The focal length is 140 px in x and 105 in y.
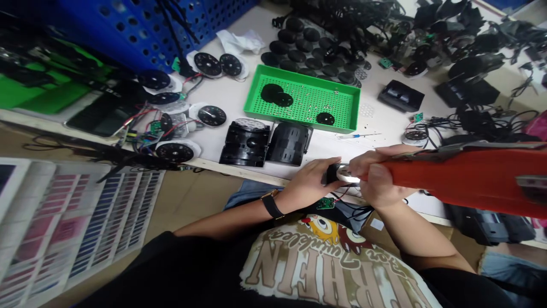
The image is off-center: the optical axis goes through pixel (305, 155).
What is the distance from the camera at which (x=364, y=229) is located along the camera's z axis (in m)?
0.534

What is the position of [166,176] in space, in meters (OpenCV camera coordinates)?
(-0.852, 0.172, 0.843)

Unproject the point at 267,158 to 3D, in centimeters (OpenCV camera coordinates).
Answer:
(-7.2, 0.7, 26.6)

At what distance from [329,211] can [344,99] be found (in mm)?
383

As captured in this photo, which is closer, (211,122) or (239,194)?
(211,122)

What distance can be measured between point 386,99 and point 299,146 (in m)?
0.299

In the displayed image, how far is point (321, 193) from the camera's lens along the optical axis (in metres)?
0.242

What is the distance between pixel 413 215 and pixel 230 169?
0.327 m

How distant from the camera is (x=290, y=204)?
0.234 metres

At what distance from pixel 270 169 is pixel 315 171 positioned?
11.0 cm

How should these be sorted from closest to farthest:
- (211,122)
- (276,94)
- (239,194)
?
(211,122), (276,94), (239,194)

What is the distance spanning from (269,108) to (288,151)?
147 millimetres

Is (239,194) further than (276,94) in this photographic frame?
Yes

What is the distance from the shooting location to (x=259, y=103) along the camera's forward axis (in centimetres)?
30.4

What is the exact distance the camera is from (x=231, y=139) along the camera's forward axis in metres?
0.262

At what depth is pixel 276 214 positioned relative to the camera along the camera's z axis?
0.237 m

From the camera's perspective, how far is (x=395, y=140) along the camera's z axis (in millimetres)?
371

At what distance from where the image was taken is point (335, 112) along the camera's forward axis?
13.35 inches

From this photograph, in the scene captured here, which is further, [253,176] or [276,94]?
[276,94]

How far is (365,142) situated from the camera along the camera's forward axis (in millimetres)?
350

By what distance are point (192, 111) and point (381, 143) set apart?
16.59 inches

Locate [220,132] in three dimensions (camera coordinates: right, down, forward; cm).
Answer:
(-17.3, -6.1, 28.1)

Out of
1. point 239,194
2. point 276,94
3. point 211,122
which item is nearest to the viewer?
point 211,122
